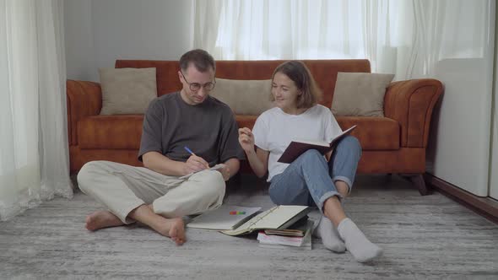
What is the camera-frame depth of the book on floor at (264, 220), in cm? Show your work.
Opposite edges: (220, 231), (298, 220)
Actual size across the view: about 31.0 cm
Size in pixels = sqrt((298 - 220)^2 + (231 - 220)^2) = 79 px
Focal length: about 410 px
Depth = focal length * actual size / size in pixels = 410 * 31.0 / 79 = 160.9 cm
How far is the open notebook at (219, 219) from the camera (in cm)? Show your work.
Opposite edges: (187, 226), (261, 208)
Actual size across the view: about 34.6 cm
Size in pixels = sqrt((261 - 187)^2 + (226 - 208)^2) = 76 px
Depth = focal length * actual size / size in pixels = 410 * 34.6 / 76 = 186.7 cm
